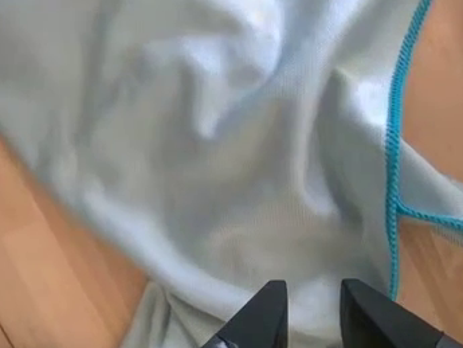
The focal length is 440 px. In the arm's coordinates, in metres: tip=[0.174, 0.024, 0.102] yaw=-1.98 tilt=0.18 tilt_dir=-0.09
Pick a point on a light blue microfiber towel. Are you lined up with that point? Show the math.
Light blue microfiber towel: at (193, 105)
Going straight down, the gripper lands at: (318, 234)
Error right in the image ~ -0.053 m
Error up in the image ~ 0.055 m
Image right, in the arm's axes = (cos(yaw), sin(yaw)) = (cos(-1.98), sin(-1.98)) = (-0.398, -0.917)
Image up, in the arm's axes = (-sin(yaw), cos(yaw)) = (0.917, -0.398)
Move = error right * image right + error up * image up = -0.053 * (-0.398, -0.917) + 0.055 * (0.917, -0.398) = (0.072, 0.027) m
Goal = tip + move = (0.174, 0.024) + (0.072, 0.027) = (0.246, 0.051) m
Distance to move = sqrt(0.072**2 + 0.027**2) = 0.077 m
Lined up (within 0.02 m)? 0.077 >= 0.02, so no
